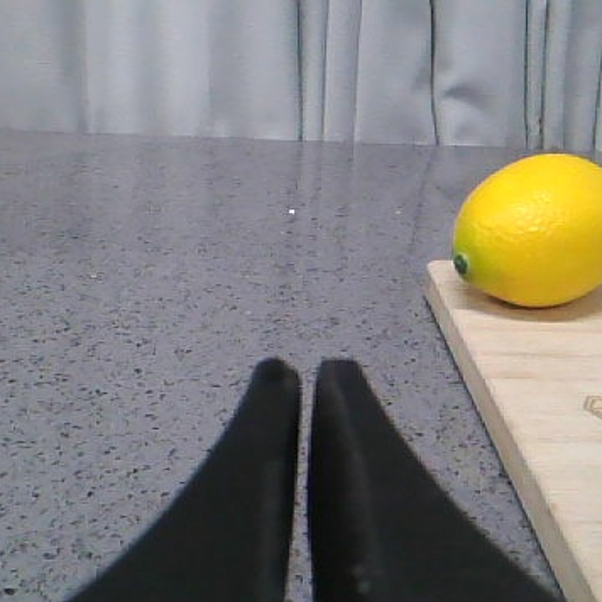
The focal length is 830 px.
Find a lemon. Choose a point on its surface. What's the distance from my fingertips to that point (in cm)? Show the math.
Where the fingertips would meet: at (305, 419), depth ~ 11.6 cm
Lemon: at (547, 229), depth ~ 35.1 cm
Ahead = object depth - fingertip depth = 35.1 - 11.6 = 23.5 cm
Right of the fingertips ~ 10.1 cm
Down from the fingertips ~ -1.4 cm
Straight-line distance = sqrt(ahead**2 + right**2 + down**2) = sqrt(23.5**2 + 10.1**2 + (-1.4)**2) = 25.6 cm
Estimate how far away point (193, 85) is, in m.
0.73
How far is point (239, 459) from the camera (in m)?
0.09
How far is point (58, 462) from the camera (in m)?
0.28
